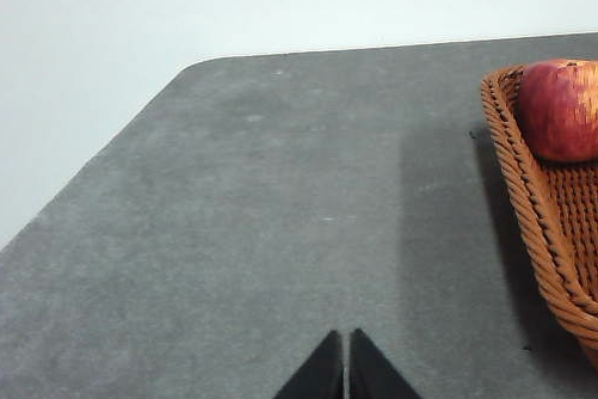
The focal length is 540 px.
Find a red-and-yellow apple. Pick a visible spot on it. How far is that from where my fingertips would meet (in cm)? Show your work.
Where the fingertips would meet: at (351, 345), depth: about 12.3 cm
Red-and-yellow apple: at (569, 98), depth: about 35.3 cm
Forward = object depth - fingertip depth = 35.3 - 12.3 = 23.0 cm
Right of the fingertips: about 14.4 cm
Down from the fingertips: about -10.6 cm
Straight-line distance = sqrt(forward^2 + right^2 + down^2) = sqrt(23.0^2 + 14.4^2 + (-10.6)^2) = 29.1 cm
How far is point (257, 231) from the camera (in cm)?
37.4
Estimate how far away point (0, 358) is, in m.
0.293
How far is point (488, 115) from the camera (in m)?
0.356
